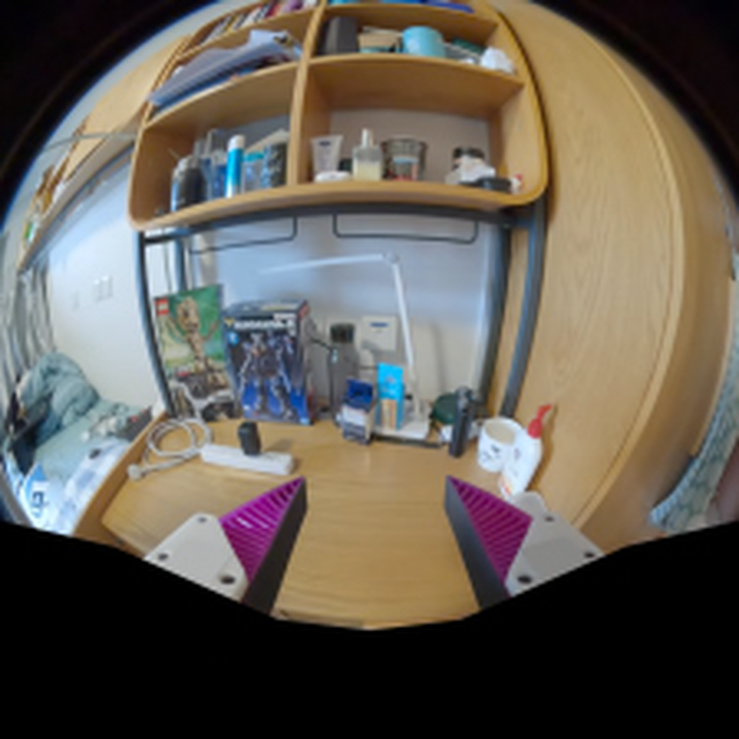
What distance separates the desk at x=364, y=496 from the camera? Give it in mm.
That's 517 mm.
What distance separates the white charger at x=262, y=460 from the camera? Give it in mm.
That's 557 mm.
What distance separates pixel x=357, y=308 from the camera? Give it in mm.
That's 756 mm.
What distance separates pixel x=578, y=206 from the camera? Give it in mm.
That's 312 mm.
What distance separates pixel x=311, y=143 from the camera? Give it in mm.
That's 393 mm.
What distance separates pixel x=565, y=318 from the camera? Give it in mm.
That's 411 mm.
